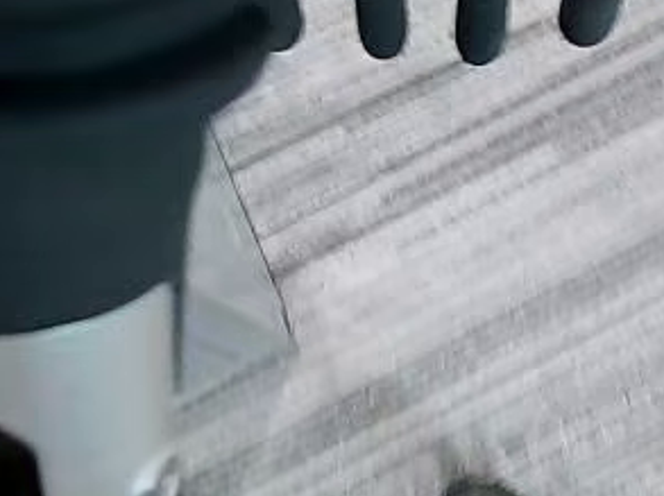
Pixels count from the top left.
### Determine whether the point at <157, 220> is positioned farther from the camera than the point at <418, 202>. (Y/N)
N

### what's the real distance the point at <418, 202> to the point at <583, 277>
Measure in centimetres. Digits only.
12.7

### The point at <551, 107> and the point at <80, 209>: which is further from the camera?
point at <551, 107>

